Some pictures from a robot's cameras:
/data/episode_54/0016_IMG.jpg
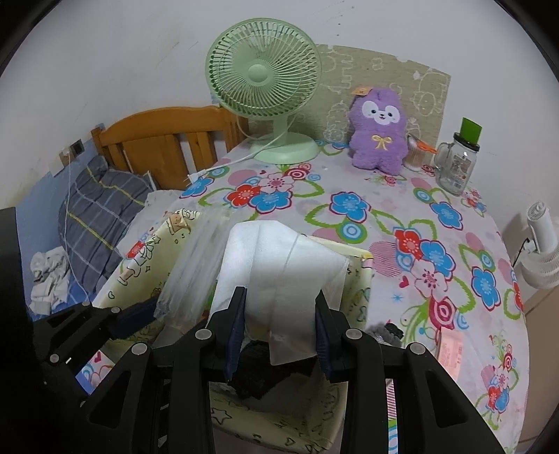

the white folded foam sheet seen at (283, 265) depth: 112 mm
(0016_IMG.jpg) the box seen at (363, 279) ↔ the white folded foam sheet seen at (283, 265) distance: 71 mm
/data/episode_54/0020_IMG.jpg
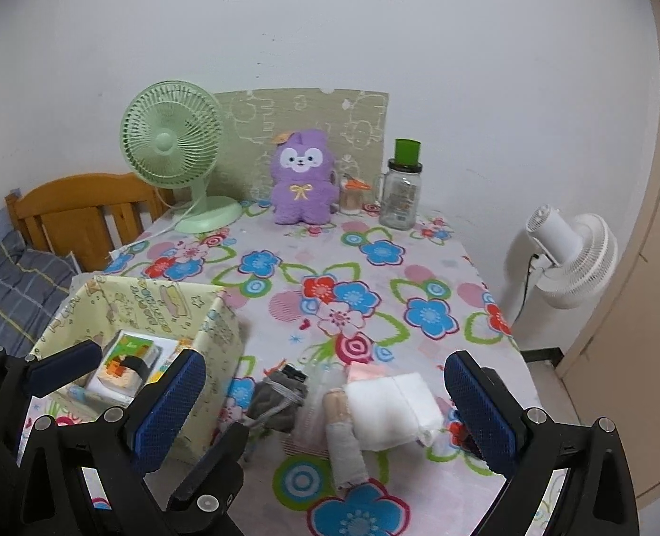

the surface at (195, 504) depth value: 61 mm
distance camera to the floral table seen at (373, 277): 460 mm
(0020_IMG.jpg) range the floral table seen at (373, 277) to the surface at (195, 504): 419 mm
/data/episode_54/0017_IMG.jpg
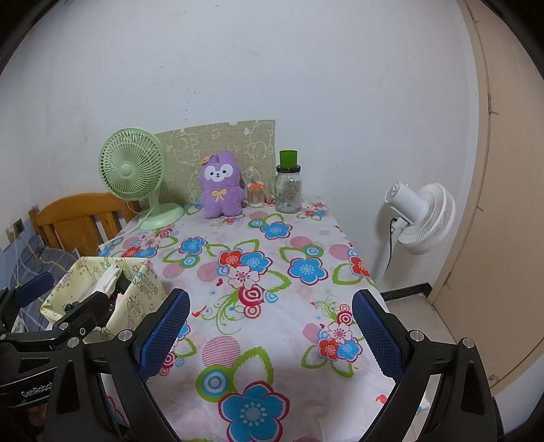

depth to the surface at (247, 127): 636 mm
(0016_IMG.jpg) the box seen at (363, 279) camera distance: 147 mm
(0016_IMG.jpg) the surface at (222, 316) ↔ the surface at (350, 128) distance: 589 mm
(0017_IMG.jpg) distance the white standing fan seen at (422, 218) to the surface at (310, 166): 452 mm
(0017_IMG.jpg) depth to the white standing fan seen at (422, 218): 603 mm
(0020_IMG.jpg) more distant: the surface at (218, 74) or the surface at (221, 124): the surface at (218, 74)
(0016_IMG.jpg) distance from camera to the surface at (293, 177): 422 mm
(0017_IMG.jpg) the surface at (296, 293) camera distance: 359 mm
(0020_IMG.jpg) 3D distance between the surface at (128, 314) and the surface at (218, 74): 573 mm
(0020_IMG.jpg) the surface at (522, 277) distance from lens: 836 mm
